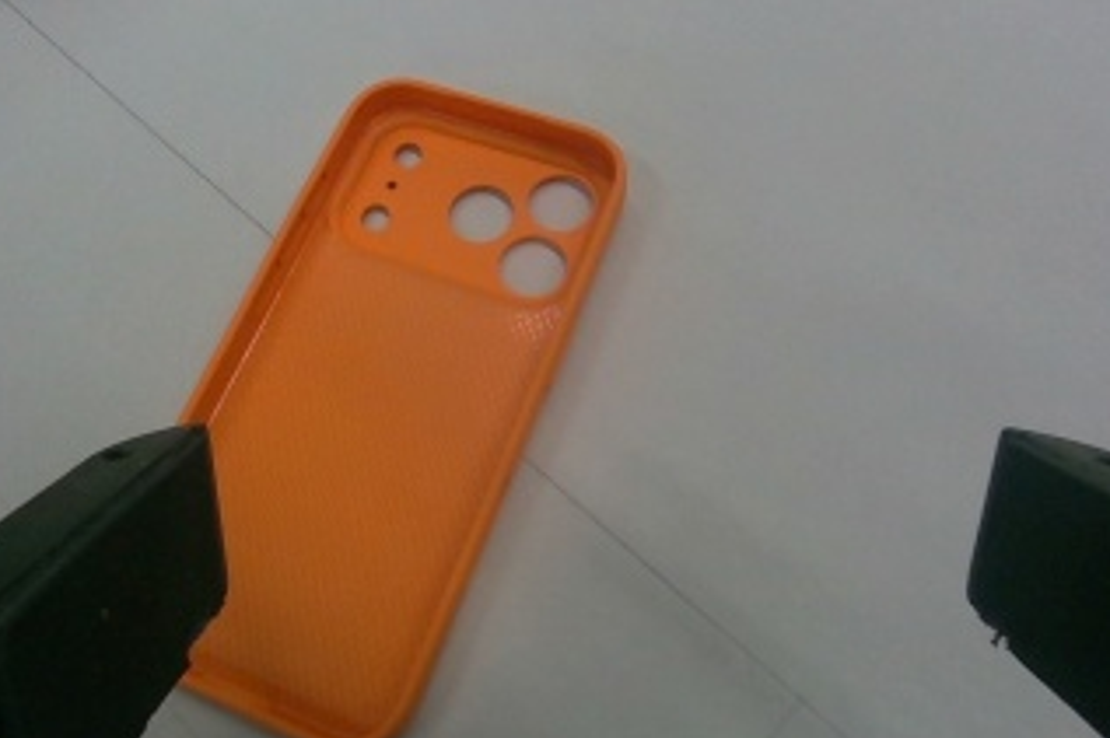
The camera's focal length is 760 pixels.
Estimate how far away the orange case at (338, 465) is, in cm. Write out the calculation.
Actual size ≈ 15.8 cm
Edges: (239, 708), (488, 103)
Apparent size = sqrt((488 - 239)^2 + (708 - 103)^2) = 654 px
Distance from the camera = focal length * actual size / apparent size = 760 * 15.8 / 654 = 18.4 cm
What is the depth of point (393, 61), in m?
0.217
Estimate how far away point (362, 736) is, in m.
0.156
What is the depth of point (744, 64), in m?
0.209
